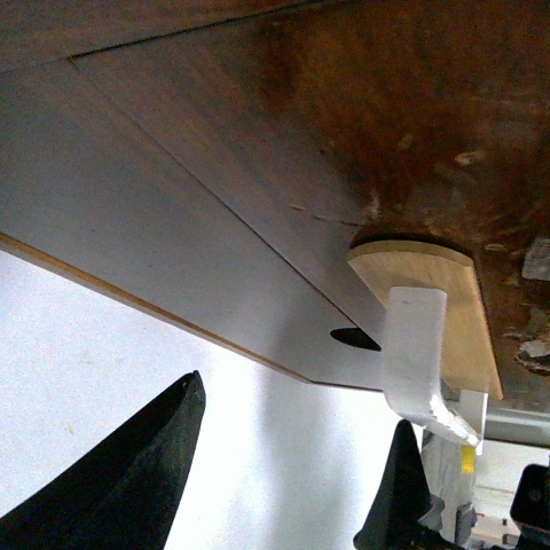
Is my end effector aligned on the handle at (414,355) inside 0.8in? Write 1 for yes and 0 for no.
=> 1
